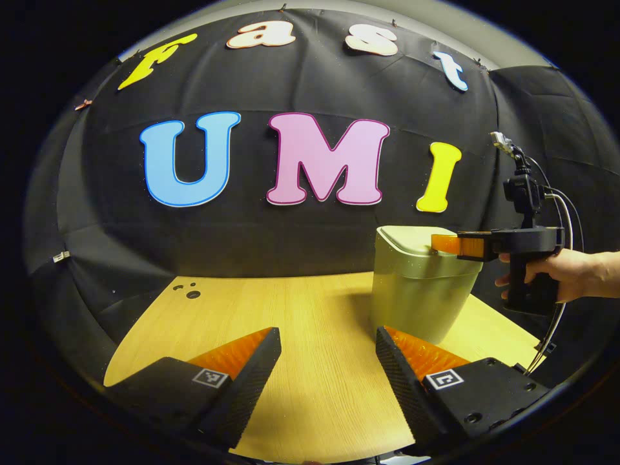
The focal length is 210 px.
estimated 3D distance, the garbage bin @ (422, 290) to the closed lid @ (412, 236):
12.6 centimetres.
the wooden table @ (299, 323) camera depth:
50.0 centimetres.
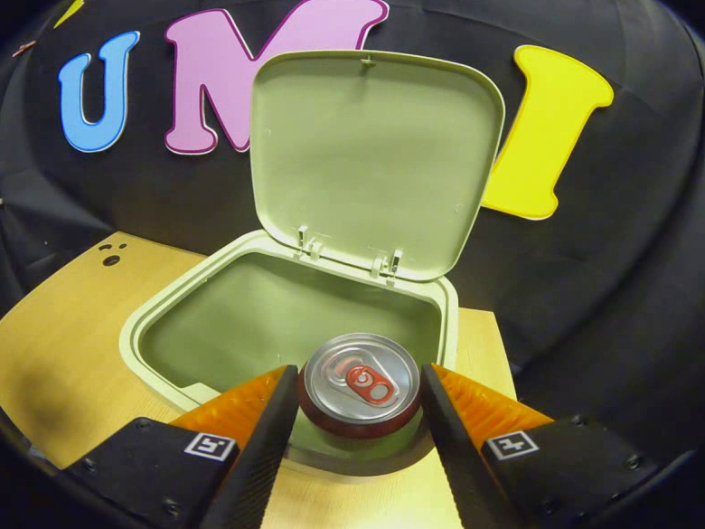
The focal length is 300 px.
estimated 3D distance, the lid @ (371, 158) to the bin @ (203, 348):
23.1 centimetres.
the can @ (359, 380) camera depth:
12.4 centimetres.
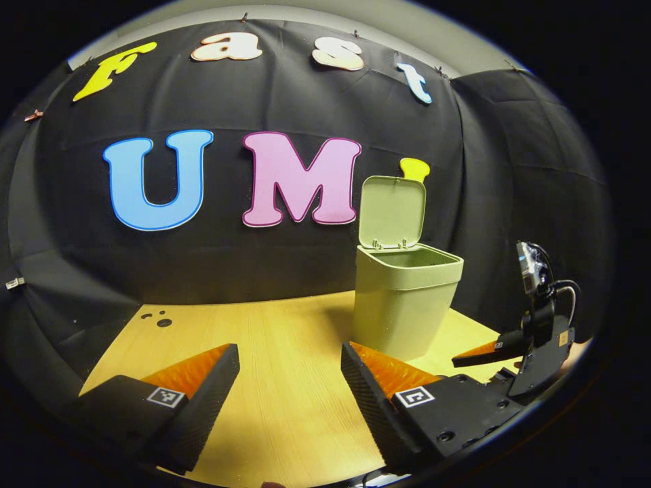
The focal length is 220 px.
estimated 3D distance, point (358, 110) to the pale green garbage bin @ (405, 298):
65.6 centimetres.
point (304, 156) camera depth:
56.0 centimetres.
